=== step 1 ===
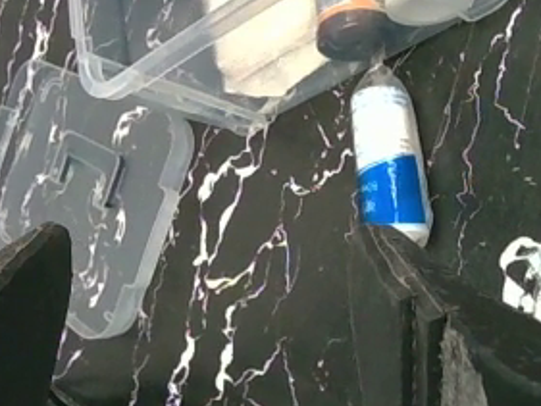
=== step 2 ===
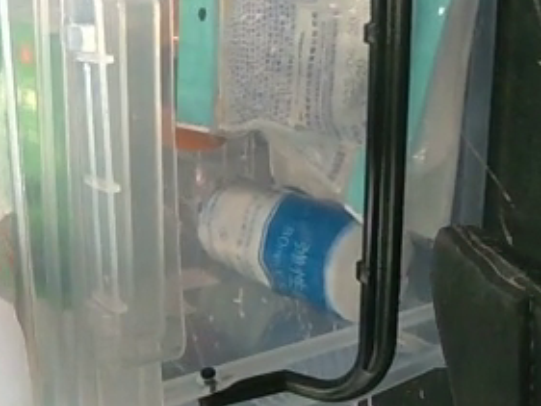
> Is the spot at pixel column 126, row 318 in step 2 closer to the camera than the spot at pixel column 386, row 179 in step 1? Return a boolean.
true
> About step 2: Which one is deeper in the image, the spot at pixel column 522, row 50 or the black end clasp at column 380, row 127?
spot at pixel column 522, row 50
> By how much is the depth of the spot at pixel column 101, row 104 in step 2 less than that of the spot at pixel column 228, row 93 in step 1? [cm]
29.6
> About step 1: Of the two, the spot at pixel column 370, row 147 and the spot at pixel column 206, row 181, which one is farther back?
spot at pixel column 206, row 181
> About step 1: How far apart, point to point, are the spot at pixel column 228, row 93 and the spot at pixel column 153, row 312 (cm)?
18.0
